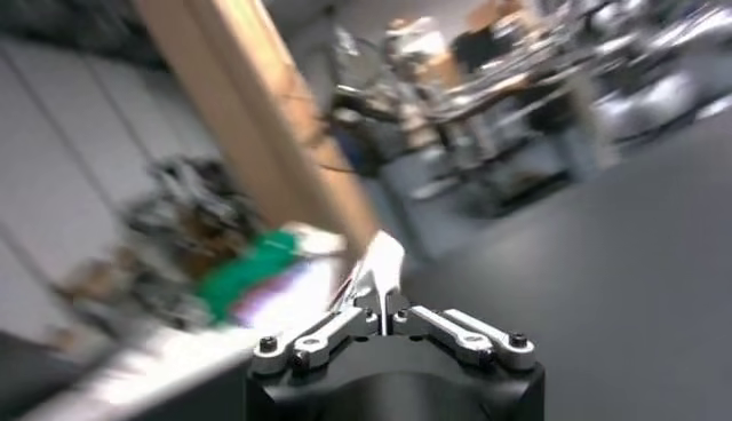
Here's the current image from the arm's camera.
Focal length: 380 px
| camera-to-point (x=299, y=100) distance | 1.6 meters |
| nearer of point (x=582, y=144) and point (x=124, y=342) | Point (x=124, y=342) |
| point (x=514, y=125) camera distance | 3.8 meters |
